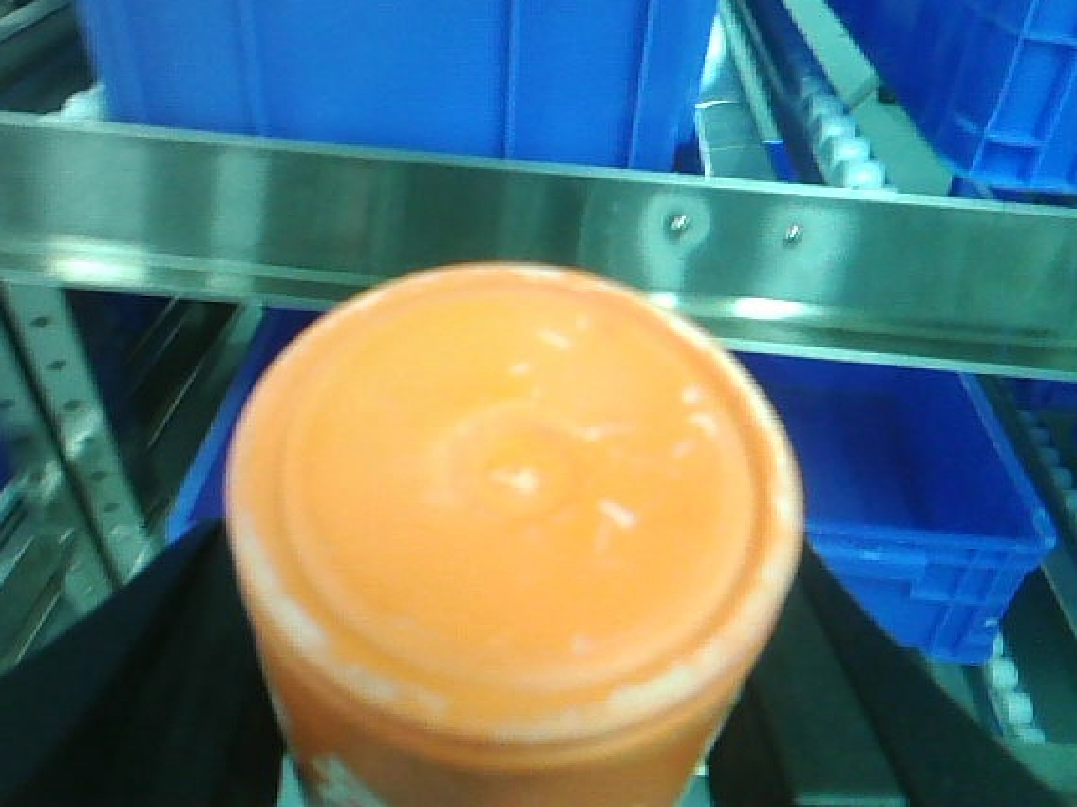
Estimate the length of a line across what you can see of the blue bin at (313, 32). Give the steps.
Physical size ≈ 30.6 cm
Edges: (86, 32), (707, 32)
Size in pixels = 707 - 86 = 621 px
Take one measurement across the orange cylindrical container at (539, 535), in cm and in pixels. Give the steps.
Physical size ≈ 4.9 cm
Edges: (230, 535), (800, 535)
Size in pixels = 800 - 230 = 570 px
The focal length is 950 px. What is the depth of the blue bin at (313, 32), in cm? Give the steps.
Depth = focal length × physical size / size in pixels = 950 × 30.6 / 621 = 46.8 cm
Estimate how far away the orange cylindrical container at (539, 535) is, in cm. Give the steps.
Depth = focal length × physical size / size in pixels = 950 × 4.9 / 570 = 8.2 cm
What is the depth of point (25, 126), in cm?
48.3
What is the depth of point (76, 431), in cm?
80.5
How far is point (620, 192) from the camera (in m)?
0.46
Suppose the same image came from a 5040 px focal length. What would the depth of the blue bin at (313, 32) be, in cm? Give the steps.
Depth = focal length × physical size / size in pixels = 5040 × 30.6 / 621 = 248.3 cm
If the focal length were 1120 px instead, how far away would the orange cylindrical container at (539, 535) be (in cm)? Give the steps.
Depth = focal length × physical size / size in pixels = 1120 × 4.9 / 570 = 9.6 cm
